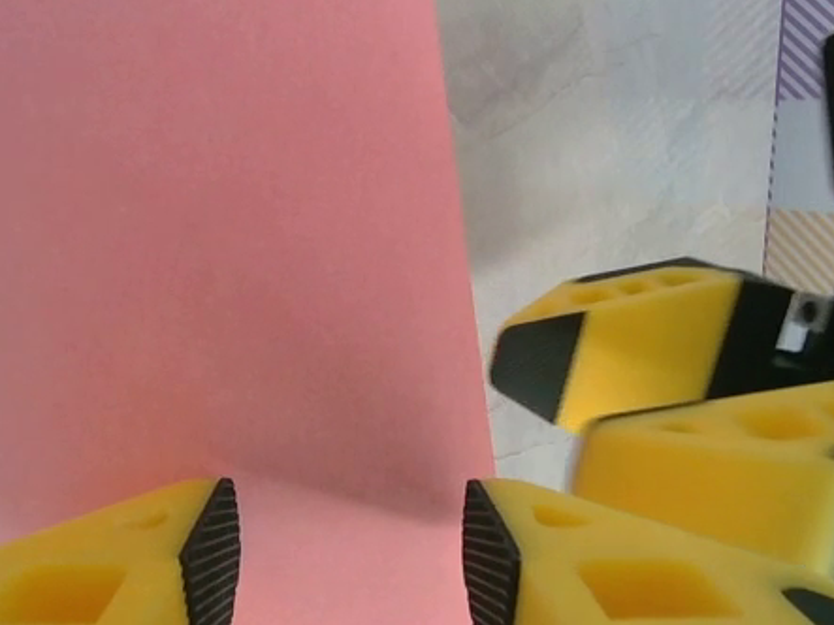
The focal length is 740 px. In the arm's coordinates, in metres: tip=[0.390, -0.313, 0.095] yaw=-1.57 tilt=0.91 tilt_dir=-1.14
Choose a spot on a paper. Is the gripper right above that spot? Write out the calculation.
Paper: pixel (145, 159)
Where the gripper would land: (245, 473)
Offset right in the image ≈ -0.007 m
Offset up in the image ≈ 0.044 m
Image right, in the arm's axes = (cos(yaw), sin(yaw)) = (cos(-1.57), sin(-1.57)) = (0.001, -1.000)
Image up, in the arm's axes = (-sin(yaw), cos(yaw)) = (1.000, 0.001)
Move = offset right * image right + offset up * image up = -0.007 * (0.001, -1.000) + 0.044 * (1.000, 0.001) = (0.044, 0.007) m
New position = tip + move = (0.390, -0.313) + (0.044, 0.007) = (0.434, -0.306) m
Length of the move = sqrt(0.044^2 + 0.007^2) = 0.045 m
Lined up (within 0.02 m)? 0.045 >= 0.02, so no
